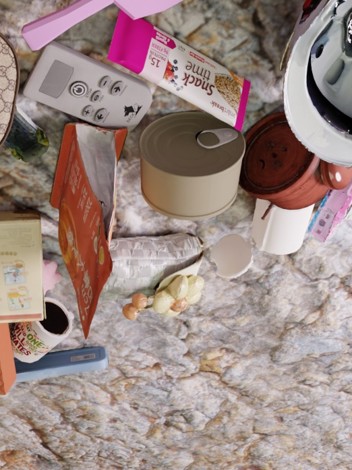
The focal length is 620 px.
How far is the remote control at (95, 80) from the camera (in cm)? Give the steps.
Edges: (34, 66), (145, 114)
Actual size across the view ≈ 14.7 cm
Apparent size = √((145 − 34)² + (114 − 66)²) = 121 px
Depth = focal length × actual size / apparent size = 620 × 14.7 / 121 = 75.3 cm
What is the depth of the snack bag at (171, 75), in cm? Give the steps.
Edges: (113, 32), (247, 104)
Actual size across the view ≈ 17.6 cm
Apparent size = √((247 − 113)² + (104 − 32)²) = 152 px
Depth = focal length × actual size / apparent size = 620 × 17.6 / 152 = 71.8 cm
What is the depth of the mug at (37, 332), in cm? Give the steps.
Edges: (14, 357), (70, 312)
Actual size across the view ≈ 11.9 cm
Apparent size = √((70 − 14)² + (357 − 312)²) = 72 px
Depth = focal length × actual size / apparent size = 620 × 11.9 / 72 = 102.5 cm
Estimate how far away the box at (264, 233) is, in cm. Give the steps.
Edges: (208, 255), (313, 209)
Actual size across the view ≈ 16.4 cm
Apparent size = √((313 − 208)² + (255 − 209)²) = 115 px
Depth = focal length × actual size / apparent size = 620 × 16.4 / 115 = 88.4 cm
